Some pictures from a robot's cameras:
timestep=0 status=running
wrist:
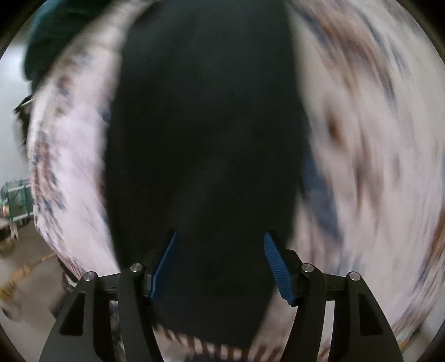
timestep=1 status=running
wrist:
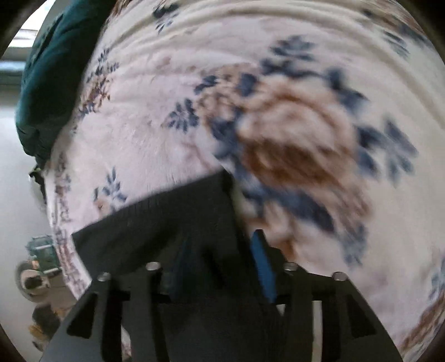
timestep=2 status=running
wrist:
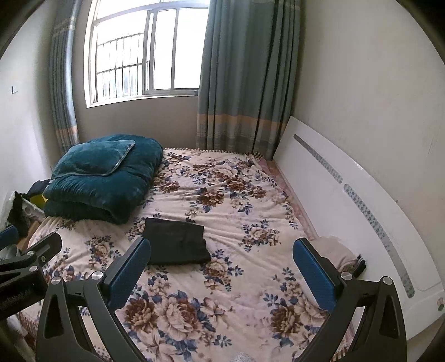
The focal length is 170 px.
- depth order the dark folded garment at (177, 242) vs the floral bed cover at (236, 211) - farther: The floral bed cover.
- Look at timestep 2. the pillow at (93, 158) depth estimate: 88.1 cm.
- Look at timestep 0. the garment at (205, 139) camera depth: 10.3 cm.
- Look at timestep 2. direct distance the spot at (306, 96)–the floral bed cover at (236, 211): 115.2 cm.
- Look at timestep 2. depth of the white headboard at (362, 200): 63.6 cm.
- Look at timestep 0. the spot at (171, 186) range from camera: 11.7 cm.
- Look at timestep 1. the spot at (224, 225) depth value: 12.1 cm.
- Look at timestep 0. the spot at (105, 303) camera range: 5.4 cm.
